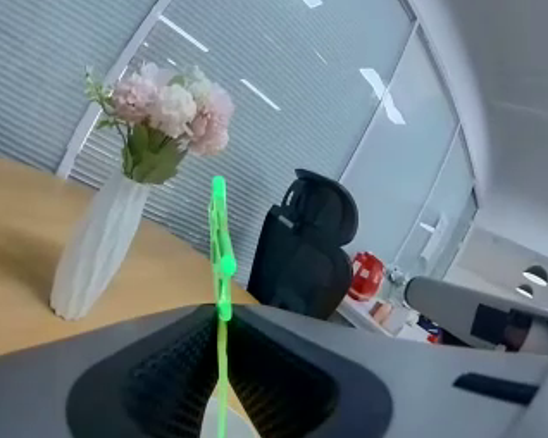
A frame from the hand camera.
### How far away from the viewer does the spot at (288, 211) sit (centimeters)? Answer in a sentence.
The estimated depth of the spot at (288, 211) from the camera is 83.4 cm.

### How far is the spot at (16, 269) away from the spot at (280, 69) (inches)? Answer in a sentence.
The Euclidean distance from the spot at (16, 269) to the spot at (280, 69) measures 39.8 in.

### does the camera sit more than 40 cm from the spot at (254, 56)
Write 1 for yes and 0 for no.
1

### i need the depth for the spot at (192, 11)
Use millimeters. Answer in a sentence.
From the viewpoint of this photo, the spot at (192, 11) is 645 mm away.

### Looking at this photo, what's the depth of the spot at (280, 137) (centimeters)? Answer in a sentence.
The camera is separated from the spot at (280, 137) by 104.0 cm.

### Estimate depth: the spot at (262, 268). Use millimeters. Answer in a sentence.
From the lens, the spot at (262, 268) is about 988 mm away.

